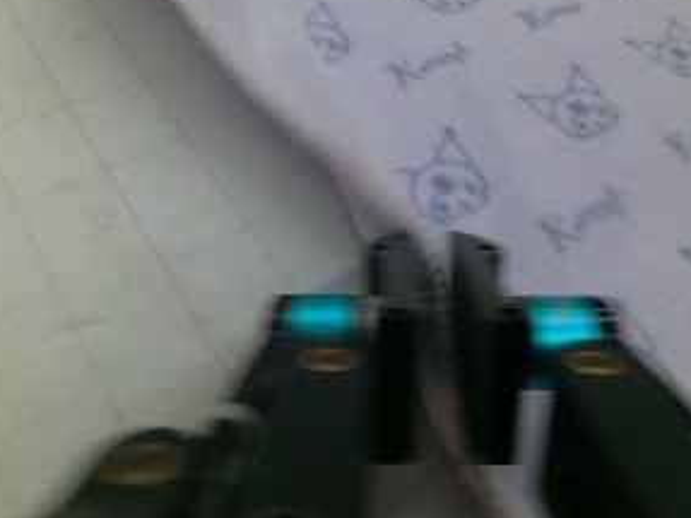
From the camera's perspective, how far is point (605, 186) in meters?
0.127

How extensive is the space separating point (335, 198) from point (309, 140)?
0.015 m

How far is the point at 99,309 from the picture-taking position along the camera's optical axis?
0.108m

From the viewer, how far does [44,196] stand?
0.396 ft

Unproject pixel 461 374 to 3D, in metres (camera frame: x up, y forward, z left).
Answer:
(-0.019, 0.084, -0.019)

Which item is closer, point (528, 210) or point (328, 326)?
point (328, 326)

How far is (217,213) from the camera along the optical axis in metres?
0.122

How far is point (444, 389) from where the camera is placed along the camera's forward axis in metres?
0.088

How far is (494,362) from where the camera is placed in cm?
7.5

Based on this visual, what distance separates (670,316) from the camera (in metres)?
0.105

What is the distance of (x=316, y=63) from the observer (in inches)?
5.52

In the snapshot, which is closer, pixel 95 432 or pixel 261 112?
pixel 95 432

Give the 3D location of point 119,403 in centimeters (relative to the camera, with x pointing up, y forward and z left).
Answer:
(-2.7, 9.9, 4.2)

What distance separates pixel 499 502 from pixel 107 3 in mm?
165

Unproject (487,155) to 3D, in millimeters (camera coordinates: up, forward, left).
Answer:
(26, 127, -35)

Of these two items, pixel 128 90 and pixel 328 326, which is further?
pixel 128 90

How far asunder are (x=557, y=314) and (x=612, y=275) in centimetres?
4.3

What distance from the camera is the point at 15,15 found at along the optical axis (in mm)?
149

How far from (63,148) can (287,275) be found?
63mm

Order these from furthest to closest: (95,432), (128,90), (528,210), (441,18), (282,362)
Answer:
(441,18) → (128,90) → (528,210) → (95,432) → (282,362)

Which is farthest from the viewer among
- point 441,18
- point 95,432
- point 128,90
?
point 441,18

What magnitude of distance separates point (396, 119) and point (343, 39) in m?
0.036

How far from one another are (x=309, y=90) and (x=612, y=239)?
0.081 metres
